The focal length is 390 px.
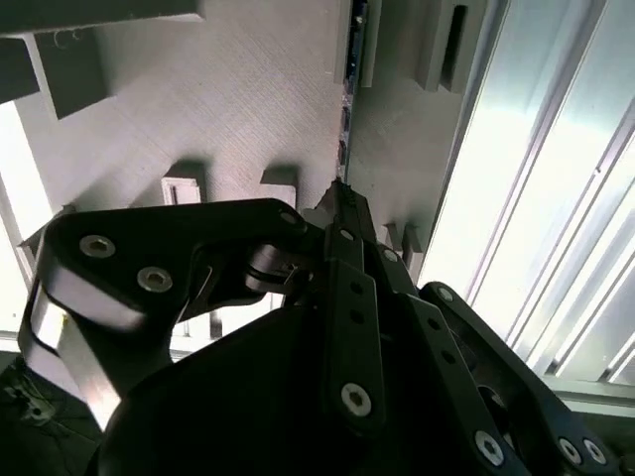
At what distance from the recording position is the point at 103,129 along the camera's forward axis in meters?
0.187

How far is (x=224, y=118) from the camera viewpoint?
18.3cm

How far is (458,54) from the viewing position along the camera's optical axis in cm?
14.4

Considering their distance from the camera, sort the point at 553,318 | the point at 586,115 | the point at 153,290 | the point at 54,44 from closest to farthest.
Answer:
the point at 153,290 → the point at 54,44 → the point at 586,115 → the point at 553,318

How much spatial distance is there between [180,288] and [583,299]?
0.839 feet

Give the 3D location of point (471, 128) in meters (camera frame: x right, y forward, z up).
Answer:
(0.074, 0.187, 0.051)

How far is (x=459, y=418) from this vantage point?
0.228 feet

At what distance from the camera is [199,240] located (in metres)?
0.092

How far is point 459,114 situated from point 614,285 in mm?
153

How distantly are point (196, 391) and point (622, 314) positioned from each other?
0.284m

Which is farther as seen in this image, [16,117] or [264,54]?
[16,117]

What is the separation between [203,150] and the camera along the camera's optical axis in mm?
191

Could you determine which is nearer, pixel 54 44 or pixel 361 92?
pixel 54 44

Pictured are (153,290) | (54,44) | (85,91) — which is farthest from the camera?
(85,91)

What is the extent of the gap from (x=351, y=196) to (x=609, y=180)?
0.475ft

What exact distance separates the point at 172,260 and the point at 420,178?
0.144 metres

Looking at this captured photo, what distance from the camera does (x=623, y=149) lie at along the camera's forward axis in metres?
0.190

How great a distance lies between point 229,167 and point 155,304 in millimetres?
133

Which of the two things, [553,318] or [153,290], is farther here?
[553,318]

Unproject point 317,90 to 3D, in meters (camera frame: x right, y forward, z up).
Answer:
(0.000, 0.175, 0.064)

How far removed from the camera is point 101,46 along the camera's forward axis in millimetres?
166

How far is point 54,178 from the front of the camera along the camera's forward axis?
202 millimetres

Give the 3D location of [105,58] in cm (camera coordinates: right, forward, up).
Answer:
(-9.2, 16.9, 7.7)
